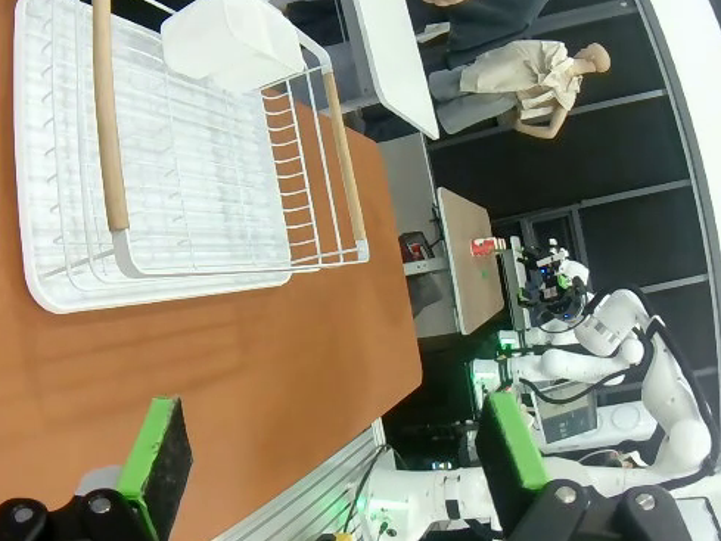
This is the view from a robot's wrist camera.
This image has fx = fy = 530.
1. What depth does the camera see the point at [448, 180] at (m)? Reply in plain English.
Its depth is about 5.19 metres.
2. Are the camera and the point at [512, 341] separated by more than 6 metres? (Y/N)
N
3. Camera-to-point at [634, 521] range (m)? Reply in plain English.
The camera is 0.09 metres from the point at [634, 521].
